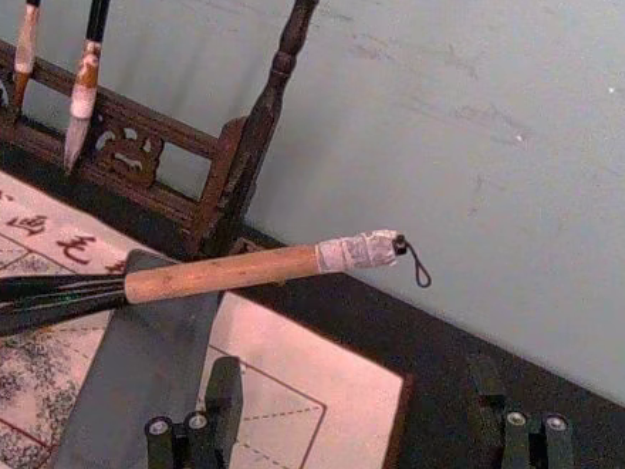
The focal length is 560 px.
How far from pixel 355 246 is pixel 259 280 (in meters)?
0.042

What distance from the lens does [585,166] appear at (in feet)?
1.217

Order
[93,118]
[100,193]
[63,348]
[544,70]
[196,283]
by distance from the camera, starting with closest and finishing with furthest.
[196,283] < [63,348] < [93,118] < [544,70] < [100,193]

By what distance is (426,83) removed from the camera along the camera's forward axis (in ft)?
1.247

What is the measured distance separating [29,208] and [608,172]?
0.391 m

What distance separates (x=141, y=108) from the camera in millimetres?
320

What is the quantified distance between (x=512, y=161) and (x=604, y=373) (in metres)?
0.184

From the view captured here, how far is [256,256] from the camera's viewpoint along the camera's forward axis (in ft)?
0.755

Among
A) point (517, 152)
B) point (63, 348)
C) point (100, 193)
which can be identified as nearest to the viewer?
point (63, 348)

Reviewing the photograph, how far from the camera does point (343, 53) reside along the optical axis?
388 millimetres

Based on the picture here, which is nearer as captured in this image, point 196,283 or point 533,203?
point 196,283

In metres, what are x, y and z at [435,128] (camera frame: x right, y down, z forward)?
(0.087, -0.075, 0.391)

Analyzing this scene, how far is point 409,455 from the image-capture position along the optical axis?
12.62 inches

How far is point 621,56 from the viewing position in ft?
1.103

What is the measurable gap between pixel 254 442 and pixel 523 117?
0.868 ft

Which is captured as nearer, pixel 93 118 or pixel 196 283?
pixel 196 283

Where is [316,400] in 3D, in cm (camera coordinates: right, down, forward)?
(0.2, 9.4, 32.6)

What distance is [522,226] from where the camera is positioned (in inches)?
15.82

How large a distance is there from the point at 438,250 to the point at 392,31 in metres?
0.166

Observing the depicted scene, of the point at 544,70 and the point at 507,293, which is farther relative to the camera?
the point at 507,293

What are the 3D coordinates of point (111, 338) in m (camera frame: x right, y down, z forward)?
(-0.081, 0.042, 0.231)

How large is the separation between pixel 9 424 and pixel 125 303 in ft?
0.261

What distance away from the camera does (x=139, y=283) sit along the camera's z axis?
0.769 feet
